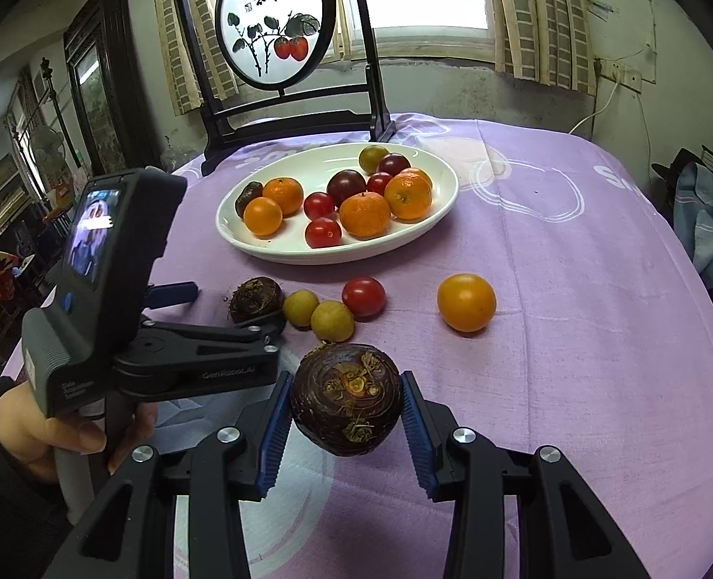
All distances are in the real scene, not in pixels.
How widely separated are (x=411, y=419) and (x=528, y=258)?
19.8 centimetres

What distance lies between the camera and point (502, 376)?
162 millimetres

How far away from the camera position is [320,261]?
22.5cm

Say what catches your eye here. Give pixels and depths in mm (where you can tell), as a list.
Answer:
- orange fruit (465, 302): 175 mm
- white oval plate (230, 225)
- round painted screen (276, 27)
- red tomato (363, 296): 198 mm
- dark brown water chestnut (254, 299)

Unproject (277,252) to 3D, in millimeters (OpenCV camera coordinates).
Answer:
(-59, -28, 216)

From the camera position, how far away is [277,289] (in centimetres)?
21.6

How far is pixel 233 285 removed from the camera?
25.2 centimetres

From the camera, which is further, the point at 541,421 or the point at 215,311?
the point at 215,311

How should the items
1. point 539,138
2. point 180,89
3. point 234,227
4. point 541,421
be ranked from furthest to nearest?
point 180,89
point 539,138
point 234,227
point 541,421

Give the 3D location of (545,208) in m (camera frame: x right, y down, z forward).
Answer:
(0.206, -0.090, 0.270)

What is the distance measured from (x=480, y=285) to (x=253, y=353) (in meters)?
0.139

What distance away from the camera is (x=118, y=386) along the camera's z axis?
94 millimetres

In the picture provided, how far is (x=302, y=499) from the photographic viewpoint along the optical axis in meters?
0.127

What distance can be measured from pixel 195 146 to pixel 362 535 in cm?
170.7

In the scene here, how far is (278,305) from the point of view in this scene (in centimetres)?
21.2

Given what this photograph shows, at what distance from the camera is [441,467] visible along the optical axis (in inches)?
2.65

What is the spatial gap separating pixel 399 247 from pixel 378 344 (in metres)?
0.101

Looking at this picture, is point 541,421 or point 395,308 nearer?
point 541,421
